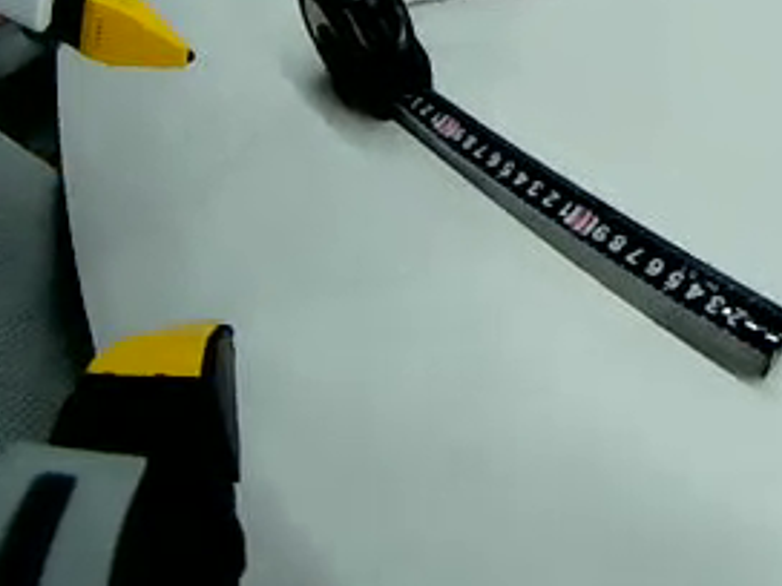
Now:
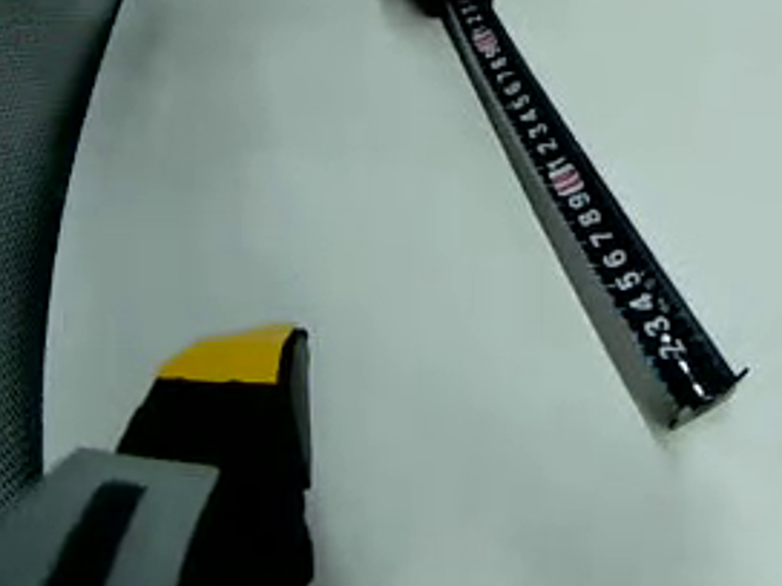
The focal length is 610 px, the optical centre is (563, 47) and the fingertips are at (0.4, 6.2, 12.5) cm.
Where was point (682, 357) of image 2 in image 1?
[747, 319]
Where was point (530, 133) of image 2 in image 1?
[530, 193]
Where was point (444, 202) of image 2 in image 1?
[483, 278]
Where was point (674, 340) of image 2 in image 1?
[734, 309]
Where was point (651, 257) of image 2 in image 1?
[683, 253]
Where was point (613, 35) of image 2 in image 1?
[555, 84]
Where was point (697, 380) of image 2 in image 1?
[767, 330]
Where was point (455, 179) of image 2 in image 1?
[482, 255]
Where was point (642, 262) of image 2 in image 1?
[678, 260]
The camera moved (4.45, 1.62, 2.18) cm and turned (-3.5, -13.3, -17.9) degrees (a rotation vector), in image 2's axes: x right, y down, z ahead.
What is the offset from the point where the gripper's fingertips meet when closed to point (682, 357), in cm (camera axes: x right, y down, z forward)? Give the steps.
Same point in image 1: (747, 319)
Lens distortion: significant, but it mostly cancels in the depth
With the camera's turn undone = (747, 319) rotated by (3.5, 13.3, 17.9) degrees = (809, 365)
Disparity in x = 809 - 682 = 127 px
Pixels from centre = 809 - 563 = 246 px
Depth = (focal length * move right - pixels from centre * move ahead) / disparity = (610 * 4.45 - 246 * 2.18) / 127 = (2714.5 - 536.28) / 127 = 2178.22 / 127 = 17.2 cm
Right of the camera: about 3.7 cm
Down from the camera: about 9.9 cm
Offset = (right, down, depth) - fingertips = (3.7, 9.9, 17.2) - (0.4, 6.2, 12.5) = (3.3, 3.7, 4.7) cm
Between the fingers? no
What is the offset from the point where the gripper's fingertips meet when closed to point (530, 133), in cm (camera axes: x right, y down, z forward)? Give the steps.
Same point in image 1: (530, 193)
Lens distortion: small
With the camera's turn undone = (530, 193) rotated by (3.5, 13.3, 17.9) degrees = (632, 160)
Disparity in x = 632 - 530 = 102 px
Pixels from centre = 632 - 563 = 69 px
Depth = (focal length * move right - pixels from centre * move ahead) / disparity = (610 * 4.45 - 69 * 2.18) / 102 = (2714.5 - 150.42) / 102 = 2564.08 / 102 = 25.1 cm
Right of the camera = (x - centre x) * depth / focal length = (530 - 563) * 25.1 / 610 = -1.4 cm
Down from the camera = (y - centre y) * depth / focal length = (133 - 47) * 25.1 / 610 = 3.5 cm
Offset = (right, down, depth) - fingertips = (-1.4, 3.5, 25.1) - (0.4, 6.2, 12.5) = (-1.8, -2.7, 12.6) cm
Between the fingers? no
